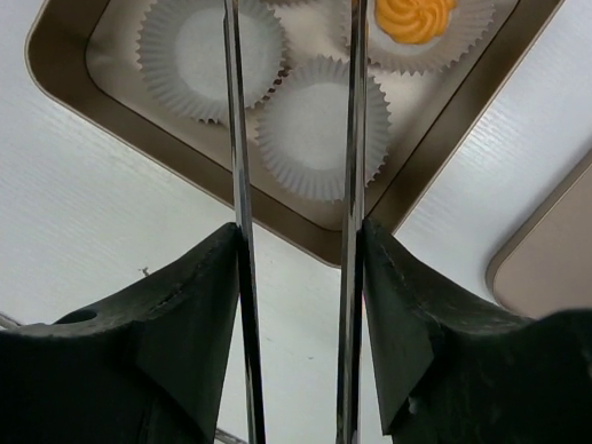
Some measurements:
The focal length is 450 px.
1. What distance is the white paper cup located at column 181, row 52 from the robot's fingertips?
A) 14 cm
B) 7 cm
A) 14 cm
